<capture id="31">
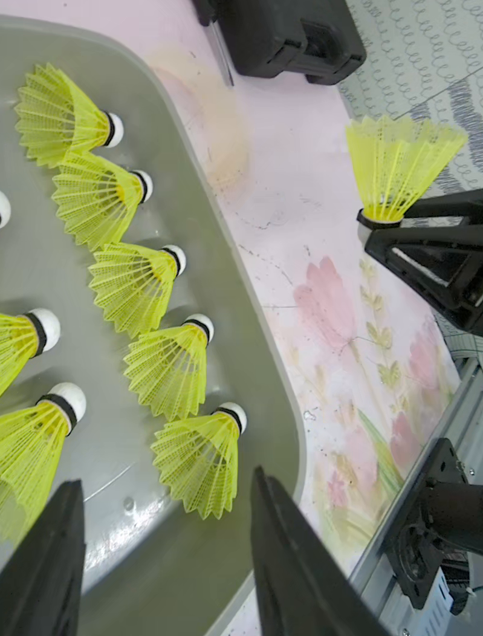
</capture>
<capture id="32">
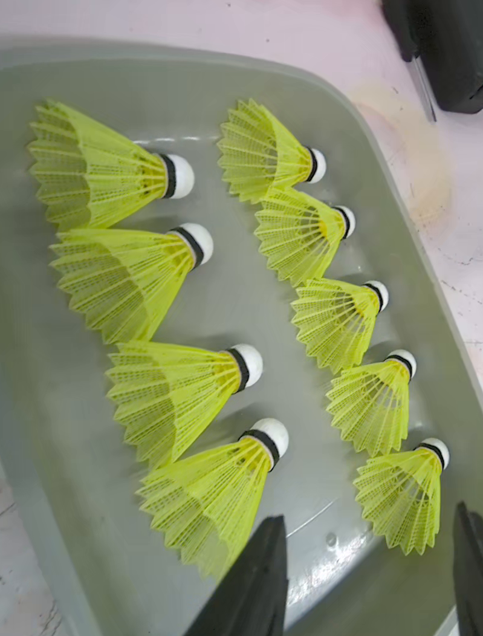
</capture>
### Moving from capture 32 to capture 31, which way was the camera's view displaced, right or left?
right

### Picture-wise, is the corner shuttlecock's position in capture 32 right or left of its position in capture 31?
right

